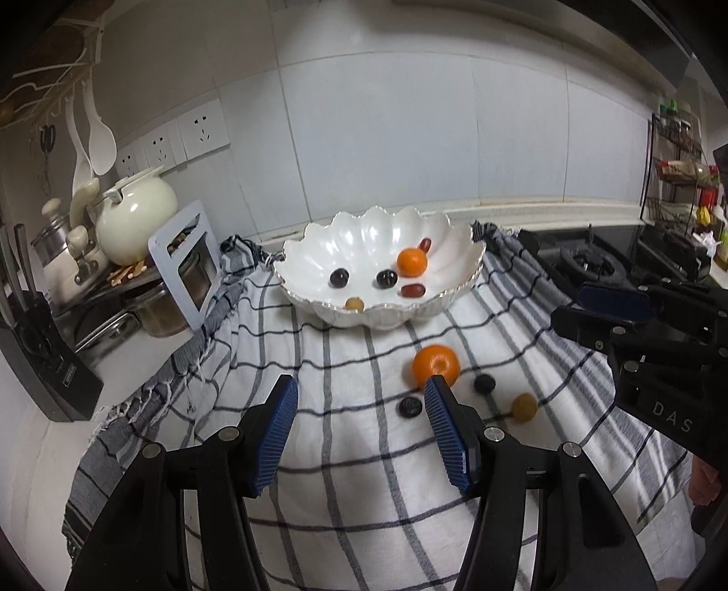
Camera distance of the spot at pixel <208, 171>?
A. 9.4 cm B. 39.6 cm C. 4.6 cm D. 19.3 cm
B

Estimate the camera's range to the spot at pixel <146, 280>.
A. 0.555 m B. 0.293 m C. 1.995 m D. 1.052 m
B

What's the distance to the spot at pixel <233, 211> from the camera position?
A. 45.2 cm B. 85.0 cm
A

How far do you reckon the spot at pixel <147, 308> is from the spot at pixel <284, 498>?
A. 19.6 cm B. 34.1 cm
B

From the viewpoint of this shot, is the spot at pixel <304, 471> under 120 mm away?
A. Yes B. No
B

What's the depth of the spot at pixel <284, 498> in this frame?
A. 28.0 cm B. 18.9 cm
B

